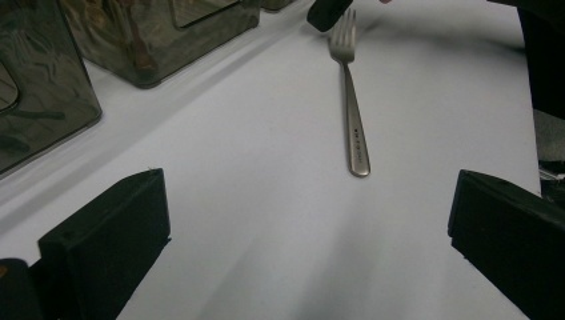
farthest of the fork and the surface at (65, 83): fork
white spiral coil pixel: white spiral coil not found
